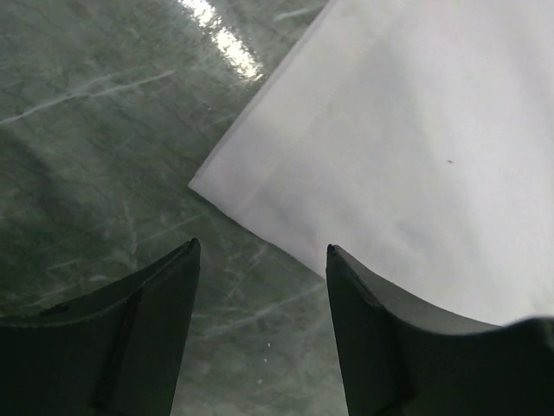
(1) the camera and the spot at pixel (138, 293) less than 20 centimetres apart? (Y/N)
Solution: Y
(2) What's the distance to the spot at pixel (374, 393) from the camera position? Measure in cm. Digits only.
Solution: 7.8
(3) Out of the spot at pixel (492, 85) and the spot at pixel (379, 341), which one is the farther away?
Solution: spot at pixel (492, 85)
(4) I need the actual distance from the spot at pixel (492, 85) to the spot at pixel (374, 393), not the on-screen one. Measure in cm. Digits only.
Solution: 16.7
(5) Depth-wise, which is further back, the spot at pixel (16, 57) or the spot at pixel (412, 302)?
Solution: spot at pixel (16, 57)
(6) I'm checking: the spot at pixel (247, 249) further than 7 centimetres from the camera? (Y/N)
Solution: Y
